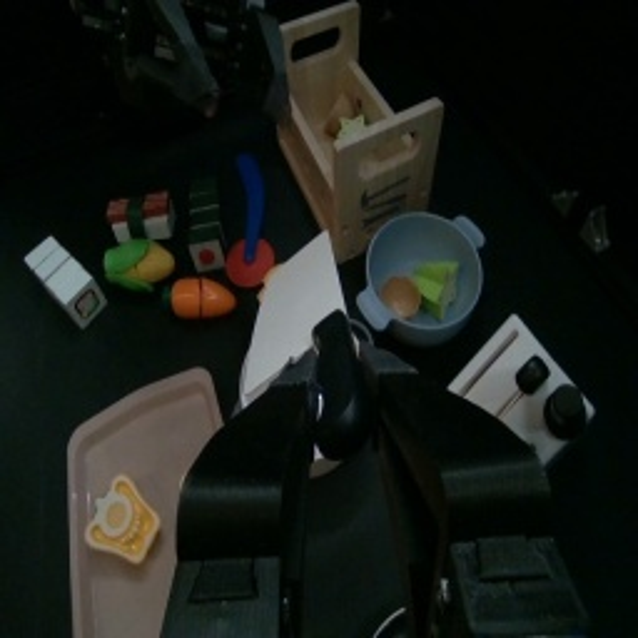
(1) Is the surface at (402, 180) farther from the camera than the surface at (312, 223), or is it the other way around?
Solution: The surface at (312, 223) is further.
(2) Which one is farther, camera-wise: the surface at (133, 584) or the blue bowl? If something is missing from the image, reply 'null'.
Solution: The blue bowl, it's more distant.
